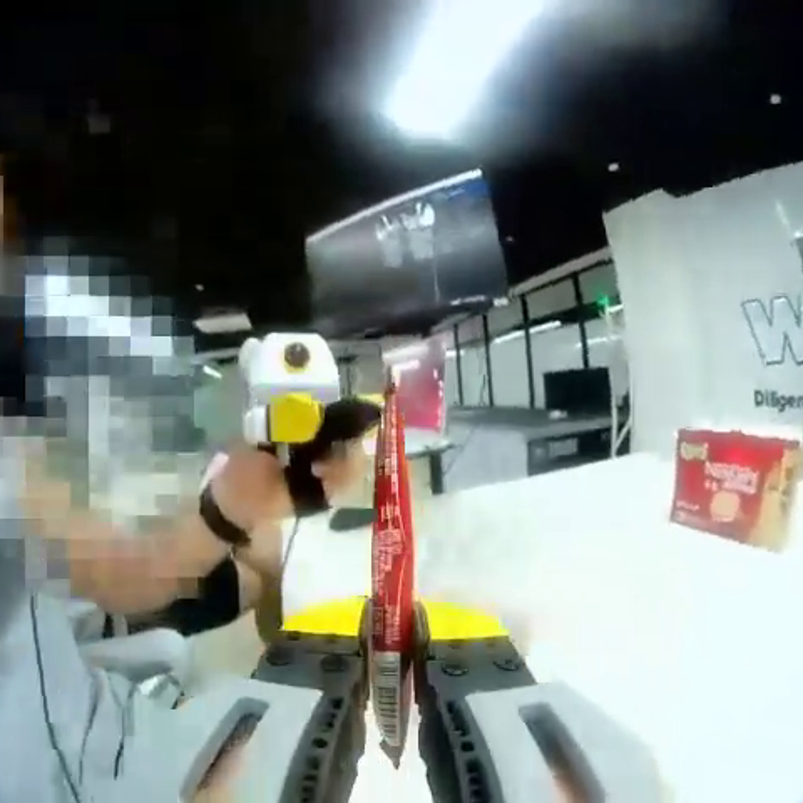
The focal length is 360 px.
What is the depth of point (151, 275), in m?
2.661
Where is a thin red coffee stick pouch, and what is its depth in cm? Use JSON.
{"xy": [388, 536], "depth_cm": 10.6}
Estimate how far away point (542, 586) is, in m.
0.379
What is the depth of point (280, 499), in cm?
29.5
